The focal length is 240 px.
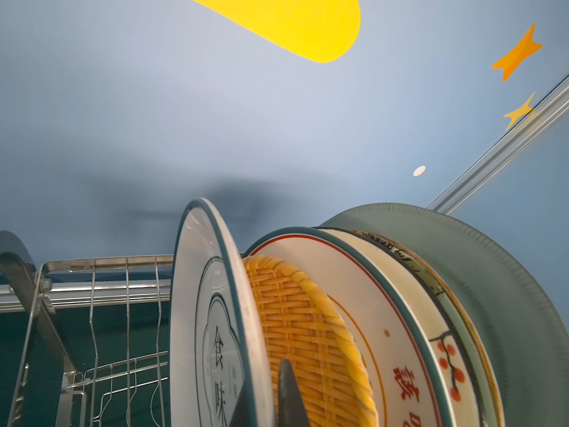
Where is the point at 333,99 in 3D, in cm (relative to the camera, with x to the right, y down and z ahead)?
(6.0, -13.4, 32.5)

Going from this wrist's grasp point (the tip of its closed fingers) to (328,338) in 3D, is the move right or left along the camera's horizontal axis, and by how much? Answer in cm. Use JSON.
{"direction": "right", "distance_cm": 3.0}

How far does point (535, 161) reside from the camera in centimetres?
51.6

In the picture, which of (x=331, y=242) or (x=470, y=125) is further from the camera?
(x=470, y=125)

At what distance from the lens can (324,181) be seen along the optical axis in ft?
1.415

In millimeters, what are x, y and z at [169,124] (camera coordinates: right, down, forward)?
(-133, -94, 272)

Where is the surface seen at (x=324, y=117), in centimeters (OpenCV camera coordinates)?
(5.2, -11.8, 34.0)

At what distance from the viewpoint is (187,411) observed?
162 millimetres

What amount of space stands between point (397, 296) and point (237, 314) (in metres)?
0.080

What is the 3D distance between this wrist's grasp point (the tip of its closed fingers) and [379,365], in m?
0.067

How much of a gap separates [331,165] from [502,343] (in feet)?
1.013

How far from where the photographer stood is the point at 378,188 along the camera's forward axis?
508 mm

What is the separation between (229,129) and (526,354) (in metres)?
0.308

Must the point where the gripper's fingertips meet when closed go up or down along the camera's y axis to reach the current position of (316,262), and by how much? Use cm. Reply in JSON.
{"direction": "up", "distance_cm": 2.9}

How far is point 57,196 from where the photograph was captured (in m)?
0.281

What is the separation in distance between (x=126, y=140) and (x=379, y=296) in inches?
11.63

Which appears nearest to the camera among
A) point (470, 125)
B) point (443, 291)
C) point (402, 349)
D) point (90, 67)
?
point (402, 349)

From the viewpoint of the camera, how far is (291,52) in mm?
268

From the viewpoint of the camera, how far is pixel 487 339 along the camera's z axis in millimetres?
143

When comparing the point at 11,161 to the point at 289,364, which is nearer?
the point at 289,364

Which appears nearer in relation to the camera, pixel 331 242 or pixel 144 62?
pixel 331 242

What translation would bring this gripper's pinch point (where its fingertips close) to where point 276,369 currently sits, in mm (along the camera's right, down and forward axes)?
(3, 34, 57)

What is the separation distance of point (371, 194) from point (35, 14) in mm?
507

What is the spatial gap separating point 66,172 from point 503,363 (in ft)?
1.374

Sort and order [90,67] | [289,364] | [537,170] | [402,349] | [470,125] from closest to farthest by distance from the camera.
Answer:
[289,364] → [402,349] → [90,67] → [470,125] → [537,170]

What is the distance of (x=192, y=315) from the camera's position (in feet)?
0.558

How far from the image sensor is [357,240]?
6.01 inches
